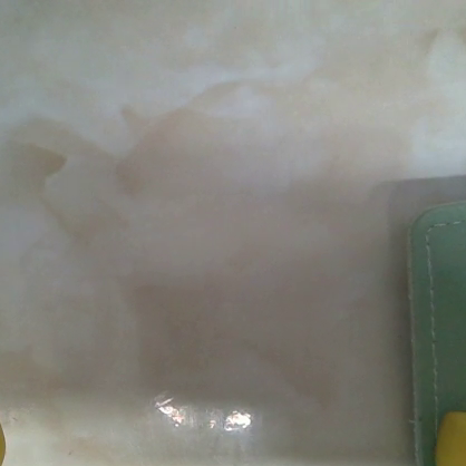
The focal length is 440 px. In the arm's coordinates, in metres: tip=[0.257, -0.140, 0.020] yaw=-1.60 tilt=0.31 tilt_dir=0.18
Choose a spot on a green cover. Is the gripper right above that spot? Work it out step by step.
Green cover: pixel (447, 239)
Spot straight below the gripper: (222, 407)
Error right in the picture ≈ 0.047 m
Error up in the picture ≈ 0.041 m
Picture right, in the arm's axes = (cos(yaw), sin(yaw)) = (cos(-1.60), sin(-1.60)) = (-0.029, -1.000)
Picture up, in the arm's axes = (-sin(yaw), cos(yaw)) = (1.000, -0.029)
Move = error right * picture right + error up * picture up = 0.047 * (-0.029, -1.000) + 0.041 * (1.000, -0.029) = (0.040, -0.048) m
Target = tip + move = (0.257, -0.140) + (0.040, -0.048) = (0.297, -0.188) m
Length of the move = sqrt(0.040^2 + (-0.048)^2) = 0.062 m
Lined up (within 0.02 m)? 0.062 >= 0.02, so no
